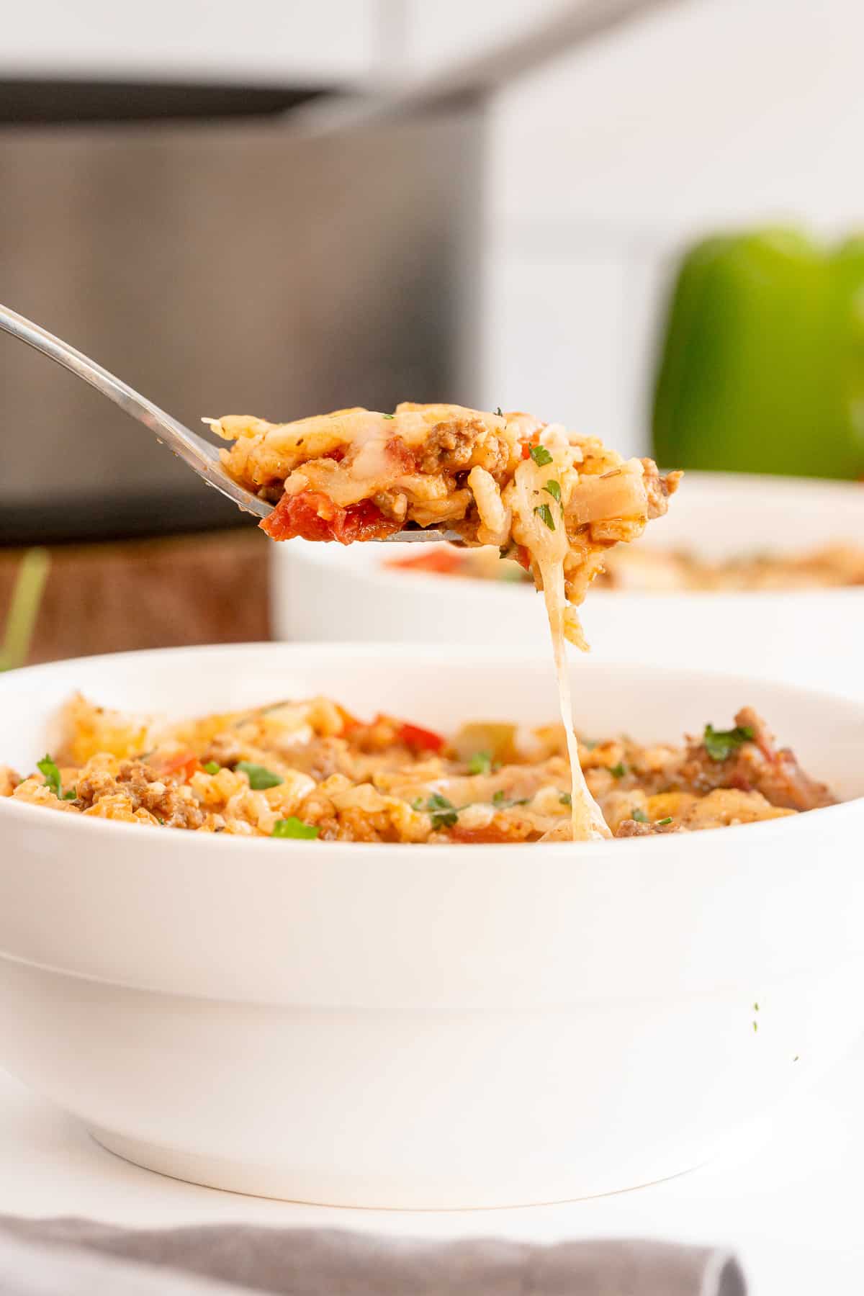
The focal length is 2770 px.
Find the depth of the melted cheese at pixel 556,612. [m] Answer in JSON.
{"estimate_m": 0.43}
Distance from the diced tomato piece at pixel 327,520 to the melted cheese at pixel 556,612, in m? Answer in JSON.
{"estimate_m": 0.04}
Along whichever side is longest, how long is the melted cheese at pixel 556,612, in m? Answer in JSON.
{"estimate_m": 0.06}
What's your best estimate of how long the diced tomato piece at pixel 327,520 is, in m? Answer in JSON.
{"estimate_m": 0.02}
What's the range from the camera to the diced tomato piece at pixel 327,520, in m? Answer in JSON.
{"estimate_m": 0.42}
